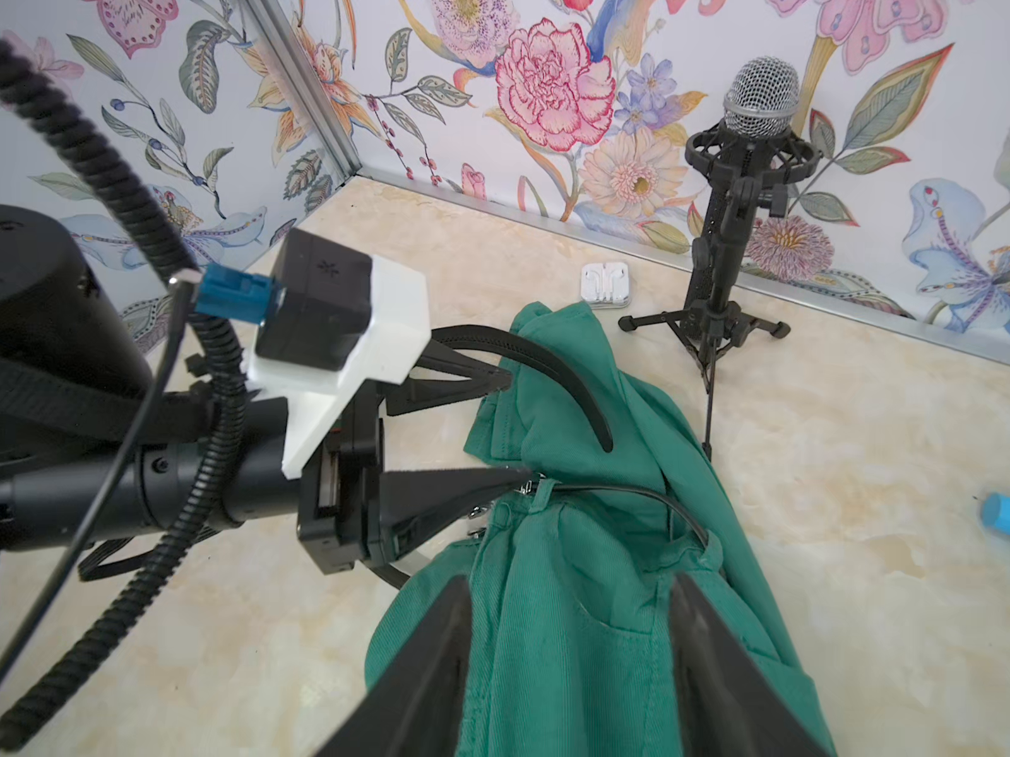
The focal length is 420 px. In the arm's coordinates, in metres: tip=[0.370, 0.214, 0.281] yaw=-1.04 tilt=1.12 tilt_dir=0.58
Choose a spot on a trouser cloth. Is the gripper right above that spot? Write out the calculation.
Trouser cloth: at (567, 622)
Spot straight below the gripper: (604, 670)
Gap right in the picture: about -0.020 m
Gap up in the picture: about 0.020 m
Picture right, in the arm's axes = (cos(yaw), sin(yaw)) = (cos(-1.04), sin(-1.04)) = (0.506, -0.862)
Picture up, in the arm's axes = (-sin(yaw), cos(yaw)) = (0.862, 0.506)
Move = gap right * picture right + gap up * picture up = -0.020 * (0.506, -0.862) + 0.020 * (0.862, 0.506) = (0.007, 0.027) m
Goal = tip + move = (0.370, 0.214) + (0.007, 0.027) = (0.377, 0.241) m
Distance to move = sqrt(0.007^2 + 0.027^2) = 0.028 m
Lined up (within 0.02 m)? 0.028 >= 0.02, so no
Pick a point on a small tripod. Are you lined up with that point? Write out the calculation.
Small tripod: at (731, 250)
Spot straight below the gripper: (604, 670)
Gap right in the picture: about 0.102 m
Gap up in the picture: about 0.224 m
Picture right, in the arm's axes = (cos(yaw), sin(yaw)) = (cos(-1.04), sin(-1.04)) = (0.506, -0.862)
Picture up, in the arm's axes = (-sin(yaw), cos(yaw)) = (0.862, 0.506)
Move = gap right * picture right + gap up * picture up = 0.102 * (0.506, -0.862) + 0.224 * (0.862, 0.506) = (0.245, 0.025) m
Goal = tip + move = (0.370, 0.214) + (0.245, 0.025) = (0.615, 0.239) m
Distance to move = sqrt(0.245^2 + 0.025^2) = 0.246 m
Lined up (within 0.02 m)? 0.246 >= 0.02, so no
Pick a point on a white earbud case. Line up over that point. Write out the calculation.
White earbud case: at (605, 285)
Spot straight below the gripper: (604, 670)
Gap right in the picture: about 0.014 m
Gap up in the picture: about 0.349 m
Picture right, in the arm's axes = (cos(yaw), sin(yaw)) = (cos(-1.04), sin(-1.04)) = (0.506, -0.862)
Picture up, in the arm's axes = (-sin(yaw), cos(yaw)) = (0.862, 0.506)
Move = gap right * picture right + gap up * picture up = 0.014 * (0.506, -0.862) + 0.349 * (0.862, 0.506) = (0.308, 0.165) m
Goal = tip + move = (0.370, 0.214) + (0.308, 0.165) = (0.678, 0.379) m
Distance to move = sqrt(0.308^2 + 0.165^2) = 0.349 m
Lined up before the move (within 0.02 m)? 0.349 >= 0.02, so no
